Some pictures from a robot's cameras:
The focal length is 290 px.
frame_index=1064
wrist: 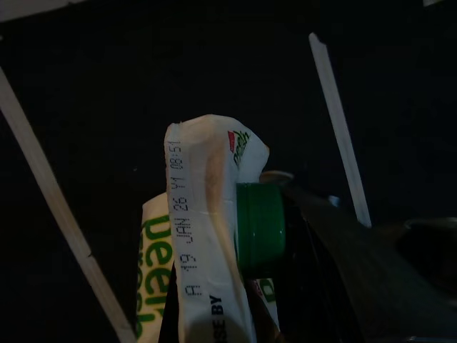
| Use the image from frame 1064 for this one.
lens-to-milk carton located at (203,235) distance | 3 inches. |
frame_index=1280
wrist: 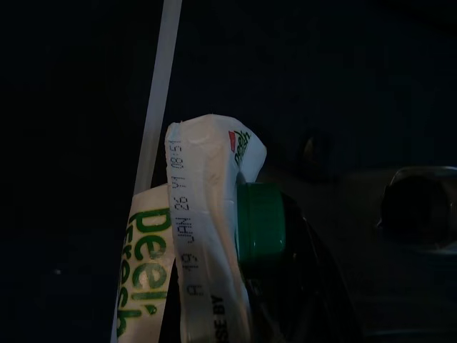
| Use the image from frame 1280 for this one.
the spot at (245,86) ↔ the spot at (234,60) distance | 2 inches. |
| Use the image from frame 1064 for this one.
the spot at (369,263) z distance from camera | 3 inches. |
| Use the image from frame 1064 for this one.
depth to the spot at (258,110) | 25 inches. |
